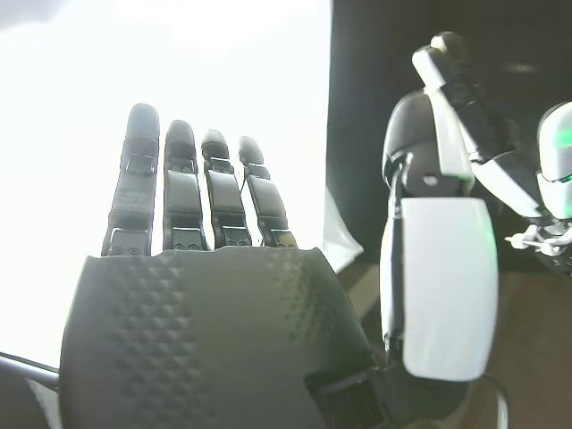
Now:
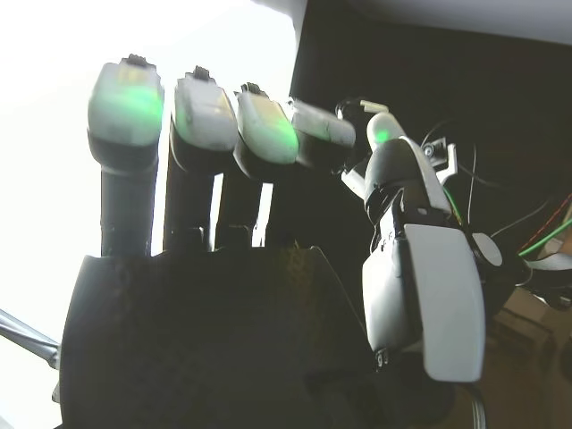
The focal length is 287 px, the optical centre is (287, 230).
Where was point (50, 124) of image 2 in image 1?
[83, 230]
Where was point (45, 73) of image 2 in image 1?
[56, 186]
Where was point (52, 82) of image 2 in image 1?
[66, 191]
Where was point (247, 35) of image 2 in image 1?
[260, 17]
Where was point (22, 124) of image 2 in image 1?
[59, 242]
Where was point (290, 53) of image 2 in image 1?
[321, 10]
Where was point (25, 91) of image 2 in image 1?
[47, 212]
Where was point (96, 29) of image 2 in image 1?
[83, 111]
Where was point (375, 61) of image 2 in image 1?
out of view
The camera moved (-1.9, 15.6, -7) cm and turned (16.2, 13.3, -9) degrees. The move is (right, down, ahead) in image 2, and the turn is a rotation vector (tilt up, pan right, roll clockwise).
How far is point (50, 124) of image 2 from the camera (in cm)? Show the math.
Match in image 1: (83, 230)
Lens distortion: too large to triangulate
Estimated depth ≈ 30.6 cm
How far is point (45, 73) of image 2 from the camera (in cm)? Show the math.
Match in image 1: (56, 186)
Lens distortion: too large to triangulate
Estimated depth ≈ 29.0 cm
